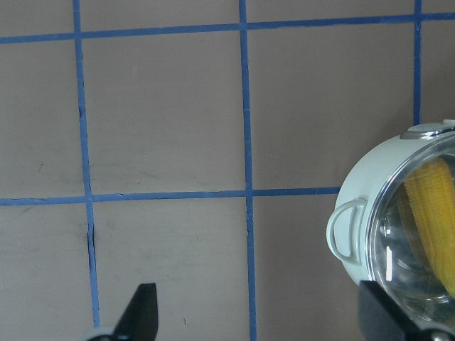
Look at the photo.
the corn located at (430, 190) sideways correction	21.9 cm to the right
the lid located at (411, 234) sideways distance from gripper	22.9 cm to the right
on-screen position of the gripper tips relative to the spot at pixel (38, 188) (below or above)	below
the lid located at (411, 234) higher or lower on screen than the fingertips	higher
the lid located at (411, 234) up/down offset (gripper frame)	5.5 cm down
